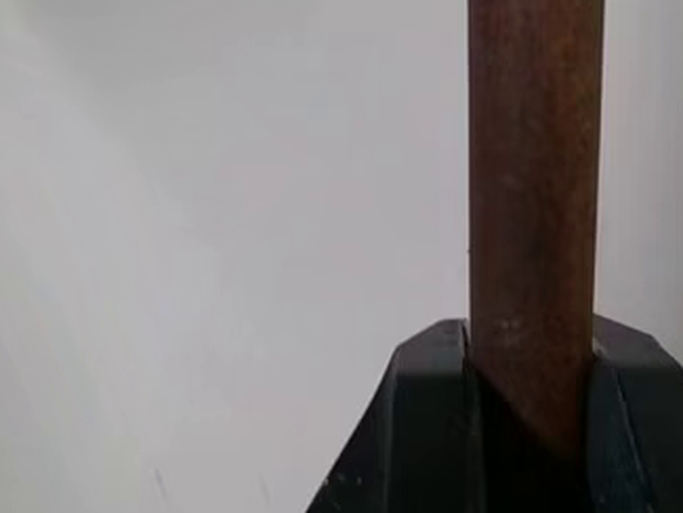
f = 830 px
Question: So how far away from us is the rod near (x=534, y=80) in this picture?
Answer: 7.2 cm

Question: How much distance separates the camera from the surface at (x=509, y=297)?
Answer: 7.5 cm

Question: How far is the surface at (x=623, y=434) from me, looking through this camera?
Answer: 6.8 cm

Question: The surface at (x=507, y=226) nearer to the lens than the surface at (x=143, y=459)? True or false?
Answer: true

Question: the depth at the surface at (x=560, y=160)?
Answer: 7.3 cm

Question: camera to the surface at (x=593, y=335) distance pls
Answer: 7.7 cm

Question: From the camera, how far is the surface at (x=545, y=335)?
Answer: 7.5 cm

